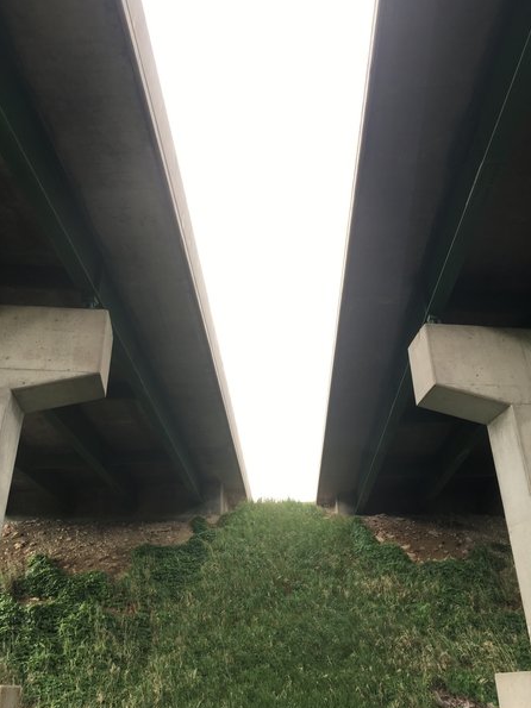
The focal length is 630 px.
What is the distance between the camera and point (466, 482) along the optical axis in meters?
16.9

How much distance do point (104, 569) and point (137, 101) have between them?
10430 millimetres

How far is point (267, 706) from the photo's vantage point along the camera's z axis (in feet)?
27.2

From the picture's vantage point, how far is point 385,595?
11933 millimetres

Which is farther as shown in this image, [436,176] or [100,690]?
[100,690]

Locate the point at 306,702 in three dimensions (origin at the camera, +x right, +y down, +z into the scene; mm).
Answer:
(540, 4591, 8332)

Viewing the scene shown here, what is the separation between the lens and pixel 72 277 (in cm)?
777

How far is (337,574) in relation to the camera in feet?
43.2

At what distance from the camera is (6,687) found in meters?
6.45

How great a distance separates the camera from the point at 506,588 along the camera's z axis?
1239cm

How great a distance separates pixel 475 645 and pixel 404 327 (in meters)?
5.11

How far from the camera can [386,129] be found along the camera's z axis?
253 inches

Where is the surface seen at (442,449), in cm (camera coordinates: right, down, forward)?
(417, 225, 1494)

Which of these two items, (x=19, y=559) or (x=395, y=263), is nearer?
(x=395, y=263)

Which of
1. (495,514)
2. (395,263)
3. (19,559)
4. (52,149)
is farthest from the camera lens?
(495,514)

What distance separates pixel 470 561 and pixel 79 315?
9.77 meters

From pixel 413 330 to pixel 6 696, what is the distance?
691 cm

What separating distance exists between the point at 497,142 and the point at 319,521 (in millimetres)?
12671

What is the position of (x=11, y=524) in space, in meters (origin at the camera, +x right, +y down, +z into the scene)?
(-6.62, 4.43, 16.48)

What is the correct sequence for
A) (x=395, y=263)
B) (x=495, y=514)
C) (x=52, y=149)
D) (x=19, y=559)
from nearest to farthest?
1. (x=52, y=149)
2. (x=395, y=263)
3. (x=19, y=559)
4. (x=495, y=514)

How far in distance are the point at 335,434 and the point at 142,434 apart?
4385 mm

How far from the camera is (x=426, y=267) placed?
8353 millimetres

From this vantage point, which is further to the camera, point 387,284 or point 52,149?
point 387,284
